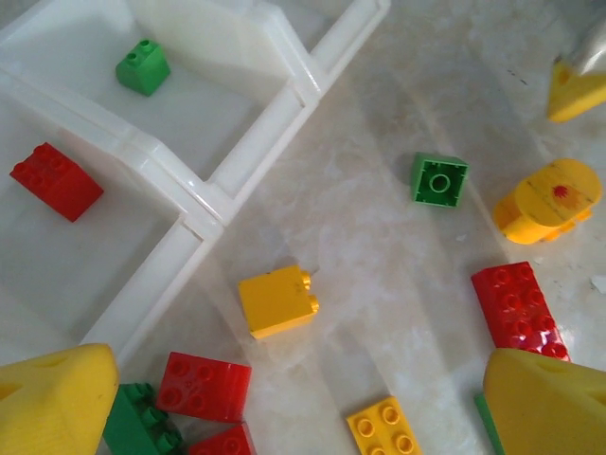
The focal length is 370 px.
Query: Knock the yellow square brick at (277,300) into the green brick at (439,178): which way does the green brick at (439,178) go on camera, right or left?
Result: right
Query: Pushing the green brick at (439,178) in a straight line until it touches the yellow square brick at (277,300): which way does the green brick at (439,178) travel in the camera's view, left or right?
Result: left
